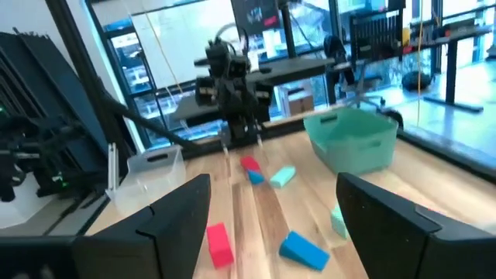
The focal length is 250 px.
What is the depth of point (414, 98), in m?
3.467
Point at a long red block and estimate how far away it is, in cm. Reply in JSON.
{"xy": [219, 247], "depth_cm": 35.6}
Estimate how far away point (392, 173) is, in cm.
47.7
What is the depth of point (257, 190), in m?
0.530
